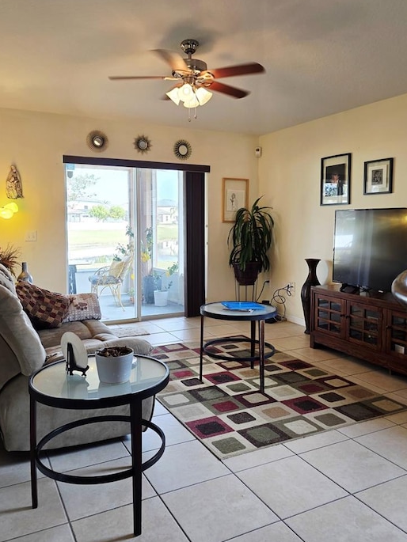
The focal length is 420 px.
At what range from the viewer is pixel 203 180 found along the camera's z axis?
19.2 ft

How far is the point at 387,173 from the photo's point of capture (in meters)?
4.15

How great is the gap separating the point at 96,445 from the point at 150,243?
11.8ft

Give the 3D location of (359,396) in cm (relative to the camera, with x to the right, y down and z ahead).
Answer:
(117, 94, 322)

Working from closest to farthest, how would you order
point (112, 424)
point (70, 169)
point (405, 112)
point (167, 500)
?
point (167, 500) → point (112, 424) → point (405, 112) → point (70, 169)

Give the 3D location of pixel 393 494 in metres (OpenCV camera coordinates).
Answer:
(0.90, 1.06, 2.07)

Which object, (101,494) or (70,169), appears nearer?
(101,494)

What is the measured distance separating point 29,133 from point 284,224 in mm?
3321

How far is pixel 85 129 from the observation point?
4.98 meters

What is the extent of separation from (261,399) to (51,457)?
4.82 feet

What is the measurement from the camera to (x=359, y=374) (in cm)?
371

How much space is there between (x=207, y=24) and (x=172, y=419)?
255 centimetres

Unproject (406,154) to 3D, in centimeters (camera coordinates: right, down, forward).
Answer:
(193, -111, 396)

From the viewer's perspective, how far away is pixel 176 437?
2.61 metres

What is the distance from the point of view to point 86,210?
5.30 metres

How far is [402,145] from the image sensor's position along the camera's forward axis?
400 cm

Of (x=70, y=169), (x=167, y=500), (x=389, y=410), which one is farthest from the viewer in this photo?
(x=70, y=169)

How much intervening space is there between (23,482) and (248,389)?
1.71 metres

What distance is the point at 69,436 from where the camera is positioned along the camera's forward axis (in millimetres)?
2360

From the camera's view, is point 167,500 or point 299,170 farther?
point 299,170

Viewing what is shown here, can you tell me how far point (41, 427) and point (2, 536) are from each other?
581 millimetres

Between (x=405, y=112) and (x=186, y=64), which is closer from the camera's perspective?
(x=186, y=64)

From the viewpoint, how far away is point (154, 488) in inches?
83.5
